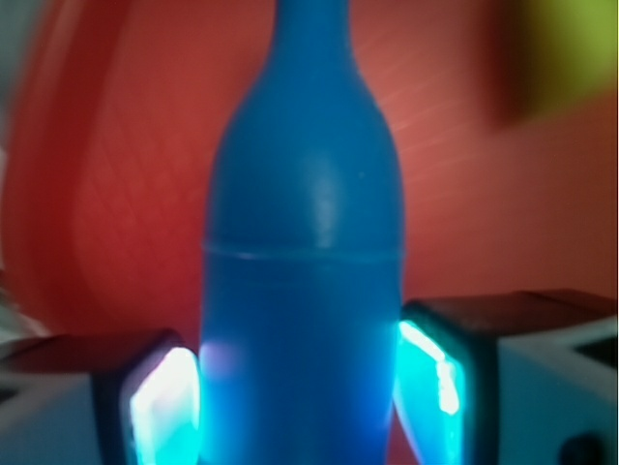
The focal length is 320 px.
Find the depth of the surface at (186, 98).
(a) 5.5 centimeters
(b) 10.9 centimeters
(b)

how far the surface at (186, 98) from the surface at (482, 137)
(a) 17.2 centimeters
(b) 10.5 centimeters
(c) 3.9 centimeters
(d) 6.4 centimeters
(b)

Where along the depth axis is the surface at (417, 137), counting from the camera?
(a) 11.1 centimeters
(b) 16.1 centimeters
(a)

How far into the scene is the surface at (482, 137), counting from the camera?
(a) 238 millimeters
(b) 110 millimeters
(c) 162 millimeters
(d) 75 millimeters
(b)

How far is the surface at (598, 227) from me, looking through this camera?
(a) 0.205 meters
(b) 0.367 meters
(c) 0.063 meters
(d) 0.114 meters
(d)

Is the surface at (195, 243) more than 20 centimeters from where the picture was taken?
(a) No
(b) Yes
(a)

